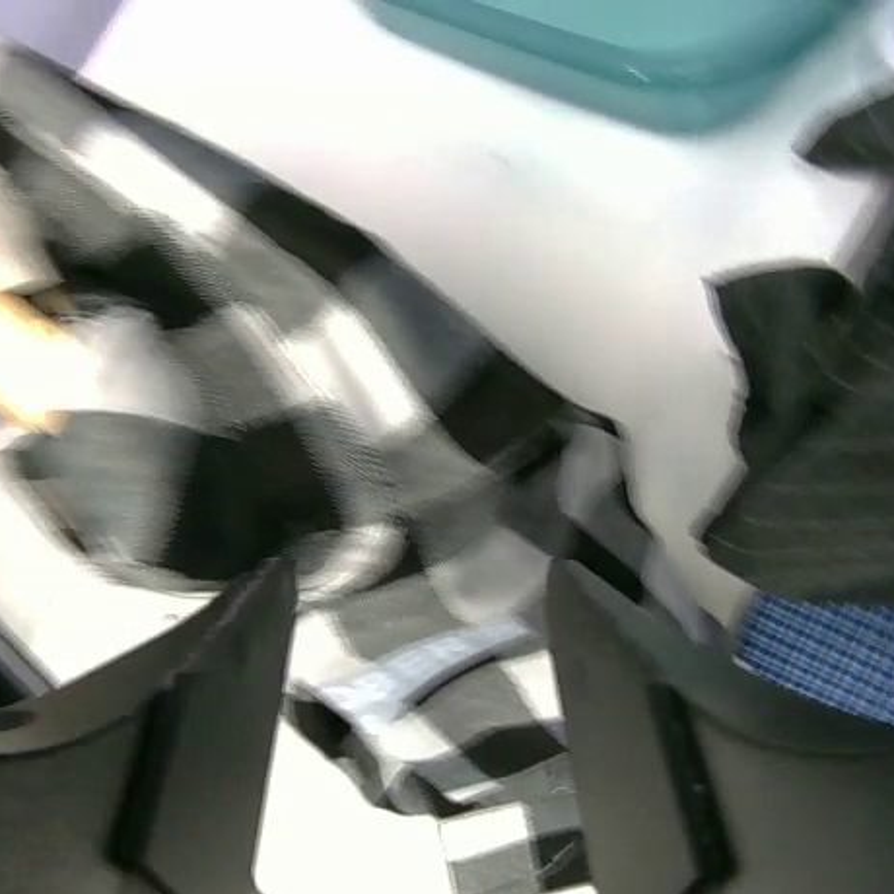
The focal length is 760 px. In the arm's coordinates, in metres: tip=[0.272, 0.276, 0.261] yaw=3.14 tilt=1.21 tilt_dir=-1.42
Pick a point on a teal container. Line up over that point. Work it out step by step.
Teal container: at (671, 67)
Going straight down, the gripper lands at: (616, 658)
Error right in the image: about 0.062 m
Error up in the image: about 0.258 m
Image right, in the arm's axes = (cos(yaw), sin(yaw)) = (cos(3.14), sin(3.14)) = (-1.000, 0.002)
Image up, in the arm's axes = (-sin(yaw), cos(yaw)) = (-0.002, -1.000)
Move = error right * image right + error up * image up = 0.062 * (-1.000, 0.002) + 0.258 * (-0.002, -1.000) = (-0.063, -0.258) m
Goal = tip + move = (0.272, 0.276) + (-0.063, -0.258) = (0.209, 0.018) m
Distance to move = sqrt((-0.063)^2 + (-0.258)^2) = 0.266 m
Lined up already (within 0.02 m)? 0.266 >= 0.02, so no
